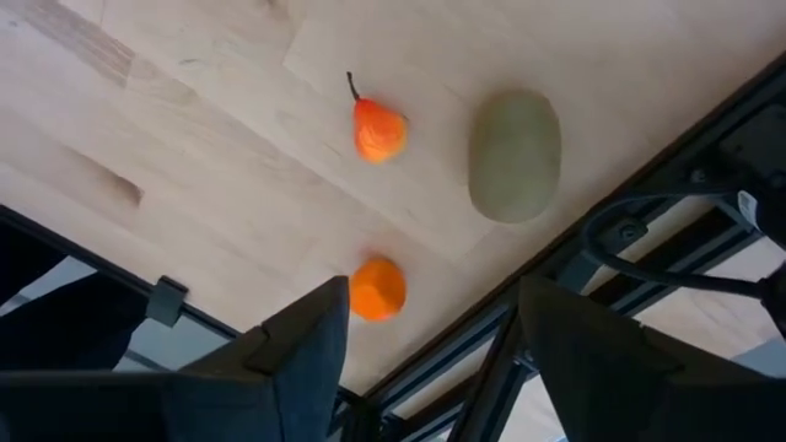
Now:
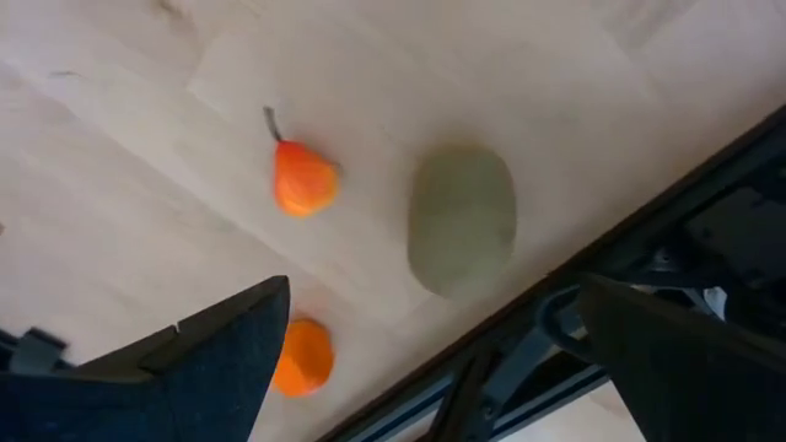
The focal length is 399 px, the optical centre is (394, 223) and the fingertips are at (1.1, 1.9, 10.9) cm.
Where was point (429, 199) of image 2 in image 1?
[486, 138]
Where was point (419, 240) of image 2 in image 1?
[479, 176]
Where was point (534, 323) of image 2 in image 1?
[582, 245]
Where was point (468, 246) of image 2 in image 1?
[521, 173]
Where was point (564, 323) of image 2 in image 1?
[609, 245]
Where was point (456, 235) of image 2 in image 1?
[510, 164]
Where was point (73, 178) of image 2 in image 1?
[195, 148]
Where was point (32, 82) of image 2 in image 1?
[165, 70]
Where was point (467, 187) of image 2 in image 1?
[518, 123]
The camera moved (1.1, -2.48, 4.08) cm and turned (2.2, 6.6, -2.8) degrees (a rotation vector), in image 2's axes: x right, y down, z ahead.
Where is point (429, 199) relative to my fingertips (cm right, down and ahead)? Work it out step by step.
Same point in image 1: (486, 138)
Lens distortion: small
Without the rotation = (486, 138) rotated by (-2.2, -6.6, 2.8) degrees = (442, 159)
Parallax in y = 159 - 199 = -40 px
Pixels from centre = 159 - 223 = -64 px
Depth = (focal length × move down - pixels from centre × move ahead) / parallax = (399 × (-2.48) - (-64) × 4.08) / (-40) = (-989.52 - (-261.12)) / (-40) = -728.4 / (-40) = 18.2 cm
Right of the camera = (x - centre x) × depth / focal length = (429 - 394) × 18.2 / 399 = 1.6 cm
Down from the camera = (y - centre y) × depth / focal length = (199 - 223) × 18.2 / 399 = -1.1 cm
Offset = (right, down, depth) - fingertips = (1.6, -1.1, 18.2) - (1.1, 1.9, 10.9) = (0.5, -3.0, 7.3) cm
Between the fingers? no
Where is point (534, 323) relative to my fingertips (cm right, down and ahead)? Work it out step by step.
Same point in image 1: (582, 245)
Lens distortion: small
Without the rotation = (582, 245) rotated by (-2.2, -6.6, 2.8) degrees = (527, 267)
Parallax in y = 267 - 323 = -56 px
Pixels from centre = 267 - 223 = 44 px
Depth = (focal length × move down - pixels from centre × move ahead) / parallax = (399 × (-2.48) - 44 × 4.08) / (-56) = (-989.52 - 179.52) / (-56) = -1169.04 / (-56) = 20.9 cm
Right of the camera = (x - centre x) × depth / focal length = (534 - 394) × 20.9 / 399 = 7.3 cm
Down from the camera = (y - centre y) × depth / focal length = (323 - 223) × 20.9 / 399 = 5.2 cm
Offset = (right, down, depth) - fingertips = (7.3, 5.2, 20.9) - (1.1, 1.9, 10.9) = (6.2, 3.3, 10.0) cm
Between the fingers? no
